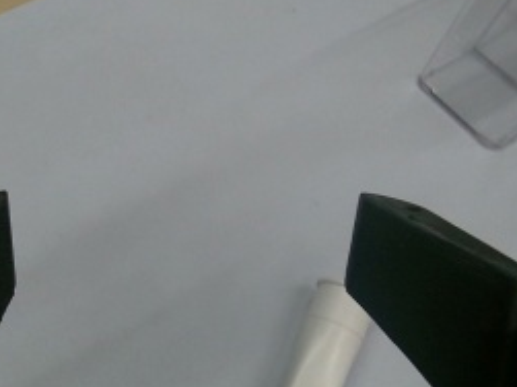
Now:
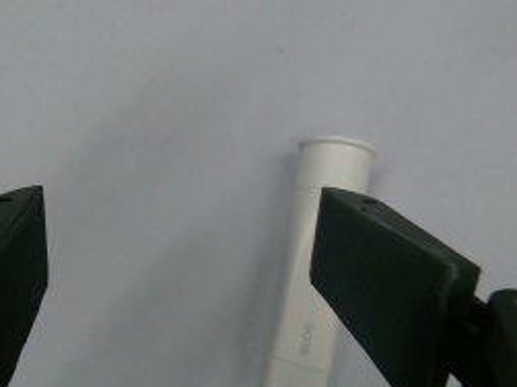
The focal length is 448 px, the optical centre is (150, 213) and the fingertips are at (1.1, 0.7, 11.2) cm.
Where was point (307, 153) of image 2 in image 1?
[324, 290]
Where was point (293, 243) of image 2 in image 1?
[297, 362]
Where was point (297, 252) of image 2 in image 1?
[300, 369]
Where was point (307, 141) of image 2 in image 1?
[326, 280]
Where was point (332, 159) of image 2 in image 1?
[344, 300]
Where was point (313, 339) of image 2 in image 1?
out of view
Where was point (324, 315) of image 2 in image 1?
out of view
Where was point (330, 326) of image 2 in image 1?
out of view
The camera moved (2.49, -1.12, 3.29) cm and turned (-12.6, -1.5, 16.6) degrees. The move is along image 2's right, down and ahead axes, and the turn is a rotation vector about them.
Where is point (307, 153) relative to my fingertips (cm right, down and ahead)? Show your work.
In image 1: (324, 290)
Lens distortion: small
Corrected for the turn = (324, 290) rotated by (12.6, 1.5, -16.6) degrees = (338, 137)
Disparity in x = 338 − 307 = 31 px
Pixels from centre = 338 − 150 = 188 px
Depth = (focal length × move right − pixels from centre × move ahead) / disparity = (448 × 2.49 − 188 × 3.29) / 31 = (1115.52 − 618.52) / 31 = 497 / 31 = 16.0 cm
Right of the camera = (x − centre x) × depth / focal length = (307 − 150) × 16.0 / 448 = 5.6 cm
Down from the camera = (y − centre y) × depth / focal length = (153 − 213) × 16.0 / 448 = -2.1 cm
From the fingertips = (right, down, depth) − fingertips = (5.6, -2.1, 16.0) − (1.1, 0.7, 11.2) = (4.5, -2.8, 4.8) cm
Between the fingers? no
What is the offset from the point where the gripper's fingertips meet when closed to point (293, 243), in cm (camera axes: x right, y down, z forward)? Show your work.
In image 1: (297, 362)
Lens distortion: small
Corrected for the turn = (297, 362) rotated by (12.6, 1.5, -16.6) degrees = (326, 213)
Disparity in x = 326 − 293 = 33 px
Pixels from centre = 326 − 150 = 176 px
Depth = (focal length × move right − pixels from centre × move ahead) / disparity = (448 × 2.49 − 176 × 3.29) / 33 = (1115.52 − 579.04) / 33 = 536.48 / 33 = 16.3 cm
Right of the camera = (x − centre x) × depth / focal length = (293 − 150) × 16.3 / 448 = 5.2 cm
Down from the camera = (y − centre y) × depth / focal length = (243 − 213) × 16.3 / 448 = 1.1 cm
From the fingertips = (right, down, depth) − fingertips = (5.2, 1.1, 16.3) − (1.1, 0.7, 11.2) = (4.1, 0.4, 5.1) cm
Between the fingers? no
